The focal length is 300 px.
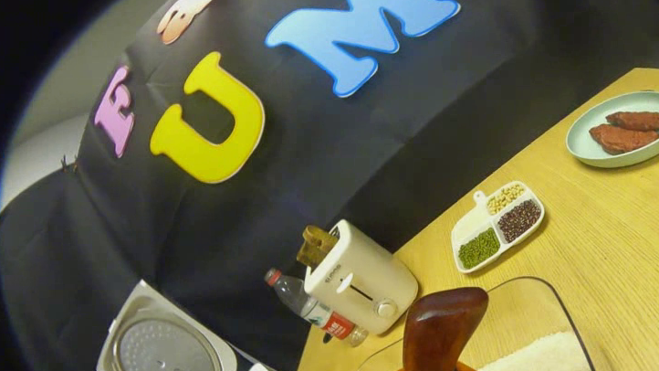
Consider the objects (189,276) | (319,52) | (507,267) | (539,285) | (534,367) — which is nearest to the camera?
(534,367)

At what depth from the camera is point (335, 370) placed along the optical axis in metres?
0.467

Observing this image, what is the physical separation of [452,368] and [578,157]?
1.413 feet

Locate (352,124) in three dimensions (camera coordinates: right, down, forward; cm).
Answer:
(4.3, -14.7, 62.0)

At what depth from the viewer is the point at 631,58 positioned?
1.130 ft

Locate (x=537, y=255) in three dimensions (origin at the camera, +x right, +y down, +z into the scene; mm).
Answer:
(257, 93, 290)

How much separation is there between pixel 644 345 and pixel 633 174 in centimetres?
26.7

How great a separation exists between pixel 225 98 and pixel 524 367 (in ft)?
2.575

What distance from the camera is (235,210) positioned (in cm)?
73.8

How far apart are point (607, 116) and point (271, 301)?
96.5cm

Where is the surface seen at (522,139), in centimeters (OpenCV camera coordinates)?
(39.1, -13.1, 51.9)

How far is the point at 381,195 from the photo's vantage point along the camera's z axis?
0.642 meters

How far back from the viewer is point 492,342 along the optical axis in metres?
0.239

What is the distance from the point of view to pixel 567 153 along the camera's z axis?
0.393 meters

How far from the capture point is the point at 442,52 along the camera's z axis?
0.522 m

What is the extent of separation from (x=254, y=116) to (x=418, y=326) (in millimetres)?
661

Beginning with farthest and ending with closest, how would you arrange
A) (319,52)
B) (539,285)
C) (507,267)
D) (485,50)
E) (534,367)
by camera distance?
1. (319,52)
2. (485,50)
3. (507,267)
4. (539,285)
5. (534,367)

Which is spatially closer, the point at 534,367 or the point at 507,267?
the point at 534,367

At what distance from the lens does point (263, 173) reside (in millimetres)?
695

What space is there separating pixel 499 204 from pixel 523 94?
0.285 metres

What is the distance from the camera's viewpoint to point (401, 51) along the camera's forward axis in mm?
550

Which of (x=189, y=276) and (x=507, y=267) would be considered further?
(x=189, y=276)

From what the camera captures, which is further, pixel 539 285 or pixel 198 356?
pixel 198 356
